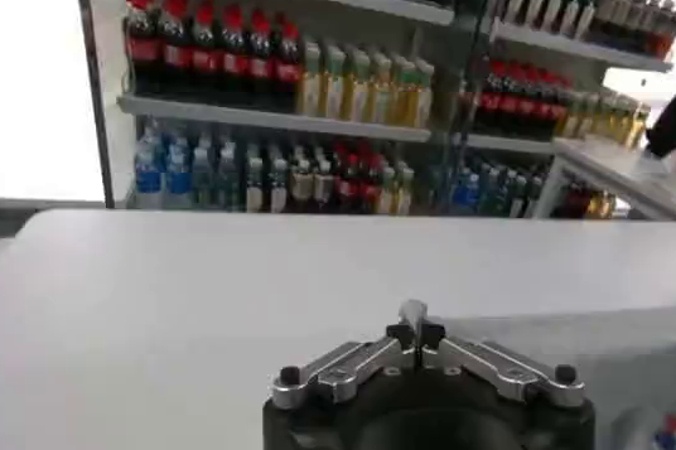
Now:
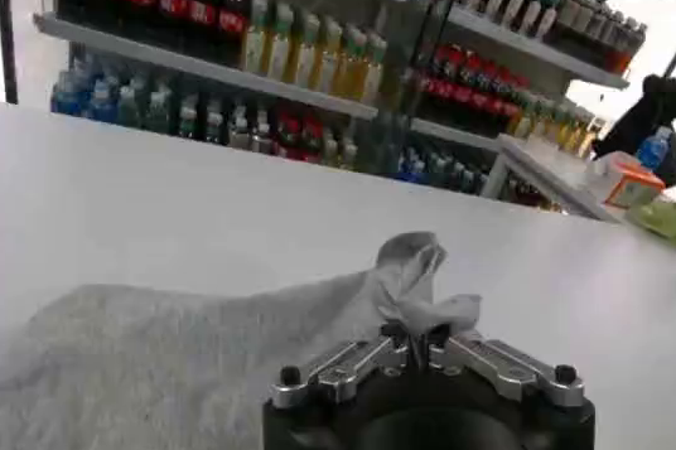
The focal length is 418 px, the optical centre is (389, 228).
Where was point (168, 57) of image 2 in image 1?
[235, 114]
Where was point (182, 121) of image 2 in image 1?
[249, 173]
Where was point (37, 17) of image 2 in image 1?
[119, 99]
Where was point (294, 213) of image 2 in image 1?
[448, 278]
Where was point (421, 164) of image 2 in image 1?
[475, 176]
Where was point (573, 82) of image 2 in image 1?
[609, 71]
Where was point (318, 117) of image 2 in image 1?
[372, 146]
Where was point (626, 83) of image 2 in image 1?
[669, 66]
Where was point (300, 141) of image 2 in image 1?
[360, 173]
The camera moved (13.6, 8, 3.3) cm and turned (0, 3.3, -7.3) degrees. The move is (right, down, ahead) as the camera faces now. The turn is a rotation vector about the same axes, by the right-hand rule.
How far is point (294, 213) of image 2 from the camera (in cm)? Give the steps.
Same point in image 1: (448, 278)
Lens distortion: small
Without the rotation = (448, 278) rotated by (0, -3.3, 7.3) degrees = (417, 283)
Parallax in x = 417 - 294 = 123 px
Pixels from centre = 417 - 389 = 28 px
Depth = (focal length · move right - pixels from centre · move ahead) / parallax = (418 · 13.6 - 28 · 3.3) / 123 = (5684.8 - 92.4) / 123 = 5592.4 / 123 = 45.5 cm
